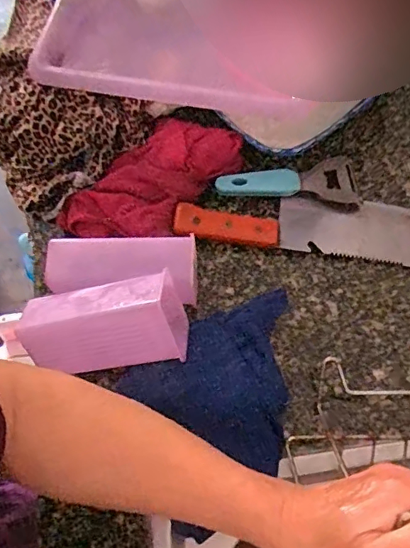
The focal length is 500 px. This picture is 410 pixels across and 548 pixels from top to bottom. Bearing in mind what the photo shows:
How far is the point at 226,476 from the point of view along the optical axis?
294mm

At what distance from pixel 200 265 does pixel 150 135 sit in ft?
0.453

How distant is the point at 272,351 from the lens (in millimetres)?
449

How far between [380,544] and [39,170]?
0.428 meters

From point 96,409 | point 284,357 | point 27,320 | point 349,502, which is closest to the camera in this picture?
point 349,502

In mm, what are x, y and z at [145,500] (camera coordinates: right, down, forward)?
(-37, 139, 303)

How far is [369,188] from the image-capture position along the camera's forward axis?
1.673 feet

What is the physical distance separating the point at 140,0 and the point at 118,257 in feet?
1.030

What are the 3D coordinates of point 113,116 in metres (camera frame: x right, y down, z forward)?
(-0.086, -0.148, 0.482)

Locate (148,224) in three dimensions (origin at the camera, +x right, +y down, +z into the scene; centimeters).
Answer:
(-5.3, -4.7, 48.2)

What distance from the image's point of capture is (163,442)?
303 mm

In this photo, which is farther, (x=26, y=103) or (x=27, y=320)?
(x=26, y=103)

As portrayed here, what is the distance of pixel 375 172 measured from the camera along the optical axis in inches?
20.37

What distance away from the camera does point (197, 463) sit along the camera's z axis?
298mm

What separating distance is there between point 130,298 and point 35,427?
122 mm

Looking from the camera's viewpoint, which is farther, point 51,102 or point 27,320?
point 51,102

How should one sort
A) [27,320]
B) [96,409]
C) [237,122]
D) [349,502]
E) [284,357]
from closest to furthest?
[349,502] < [96,409] < [27,320] < [284,357] < [237,122]

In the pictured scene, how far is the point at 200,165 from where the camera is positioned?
0.487 meters

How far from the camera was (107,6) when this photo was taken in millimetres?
552

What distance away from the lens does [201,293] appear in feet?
1.561

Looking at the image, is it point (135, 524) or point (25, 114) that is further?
point (25, 114)

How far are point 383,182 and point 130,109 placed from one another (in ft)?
0.865

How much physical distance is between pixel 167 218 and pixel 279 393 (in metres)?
0.194
